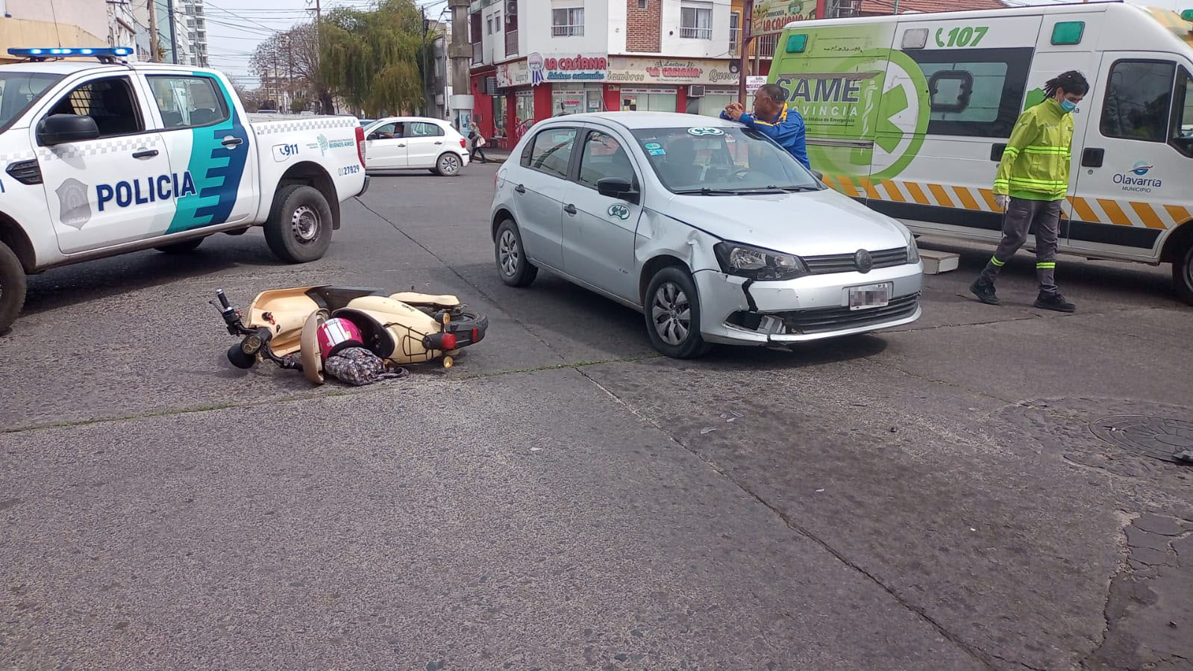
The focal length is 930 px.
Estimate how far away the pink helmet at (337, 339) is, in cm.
578.9
